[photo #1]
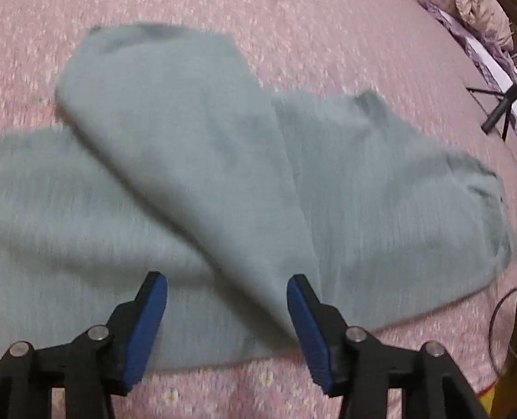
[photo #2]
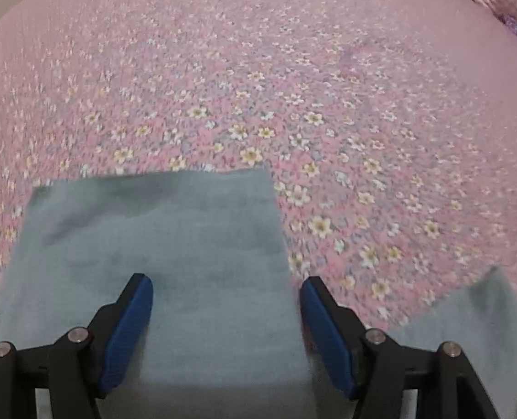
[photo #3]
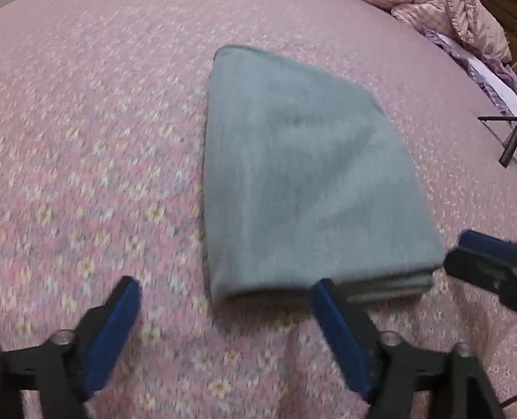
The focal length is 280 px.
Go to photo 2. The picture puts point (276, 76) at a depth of 178 mm.
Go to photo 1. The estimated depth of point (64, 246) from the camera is 126 mm.
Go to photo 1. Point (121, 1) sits 215 mm from the camera.
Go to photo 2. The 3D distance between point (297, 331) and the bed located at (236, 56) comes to 185 mm.
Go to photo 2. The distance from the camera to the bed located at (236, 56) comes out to 186 mm.
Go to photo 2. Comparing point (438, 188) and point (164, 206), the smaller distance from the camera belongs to point (164, 206).
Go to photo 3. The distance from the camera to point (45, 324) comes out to 100 mm.
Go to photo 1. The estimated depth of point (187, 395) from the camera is 125 mm.
